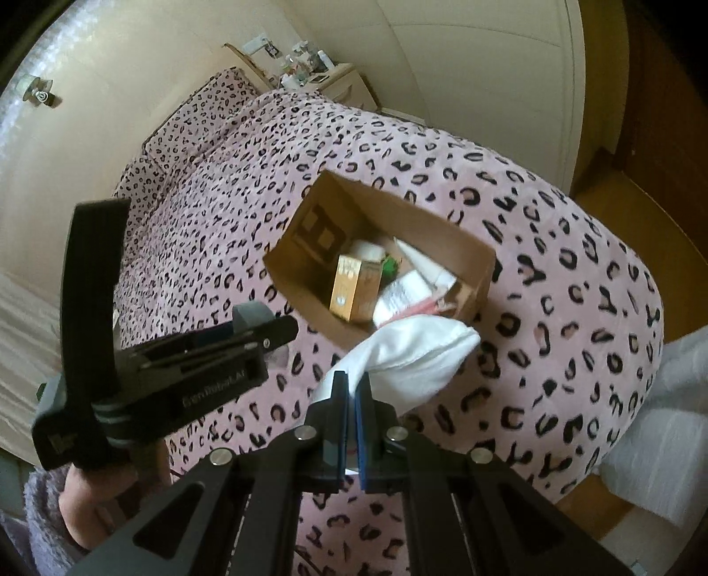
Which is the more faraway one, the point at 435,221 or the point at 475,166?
The point at 475,166

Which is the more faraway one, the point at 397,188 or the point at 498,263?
The point at 397,188

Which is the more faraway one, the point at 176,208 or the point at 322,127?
The point at 176,208

